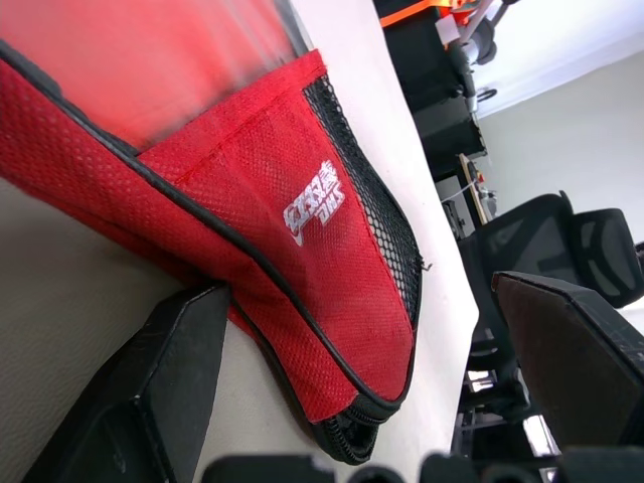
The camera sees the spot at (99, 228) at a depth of 7.9cm.
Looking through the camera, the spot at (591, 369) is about 6.6cm away.
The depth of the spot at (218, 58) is 12.1cm.
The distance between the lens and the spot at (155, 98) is 9.2cm.
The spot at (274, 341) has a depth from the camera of 11.2cm.
